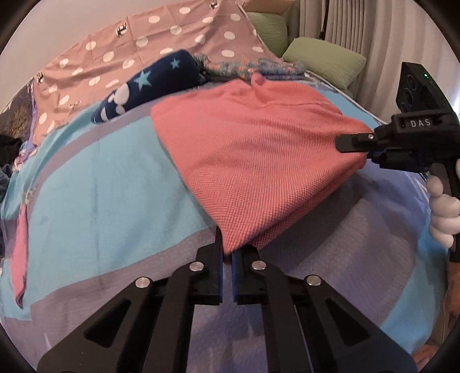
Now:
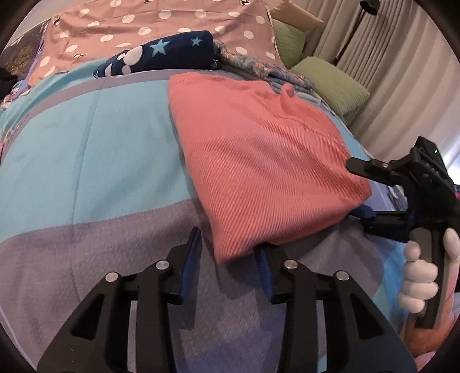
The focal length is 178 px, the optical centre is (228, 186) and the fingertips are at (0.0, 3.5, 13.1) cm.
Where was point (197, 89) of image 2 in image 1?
[176, 112]
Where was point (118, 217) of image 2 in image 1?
[136, 262]
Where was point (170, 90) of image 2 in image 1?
[154, 123]
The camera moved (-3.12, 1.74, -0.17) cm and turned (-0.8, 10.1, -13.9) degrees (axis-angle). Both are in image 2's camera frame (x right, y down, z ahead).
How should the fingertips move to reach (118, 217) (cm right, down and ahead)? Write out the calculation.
In image 1: (136, 262)
Lens distortion: too large to triangulate
Depth by eye ≈ 11.3 cm
Right of the camera ≈ -8.2 cm
Down from the camera ≈ 2.3 cm
Offset = (right, down, depth) − fingertips = (-8.2, 2.3, 11.3) − (0.0, 3.5, 13.1) = (-8.2, -1.2, -1.8) cm
Would closing now pinch that exact spot? no
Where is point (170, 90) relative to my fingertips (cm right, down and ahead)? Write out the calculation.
In image 1: (154, 123)
Lens distortion: too large to triangulate
Depth by eye ≈ 19.6 cm
Right of the camera ≈ -7.4 cm
Down from the camera ≈ -12.4 cm
Offset = (right, down, depth) − fingertips = (-7.4, -12.4, 19.6) − (0.0, 3.5, 13.1) = (-7.4, -15.9, 6.5) cm
Would closing now pinch that exact spot? no
